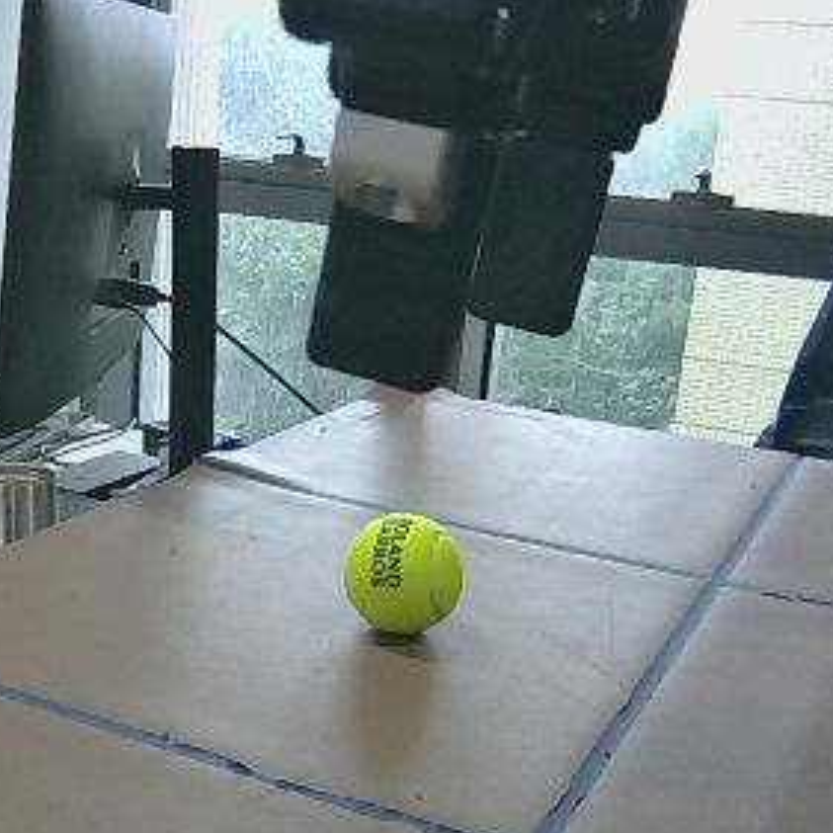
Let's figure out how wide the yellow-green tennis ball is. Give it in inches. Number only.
2.6
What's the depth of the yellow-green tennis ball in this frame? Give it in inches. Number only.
30.3
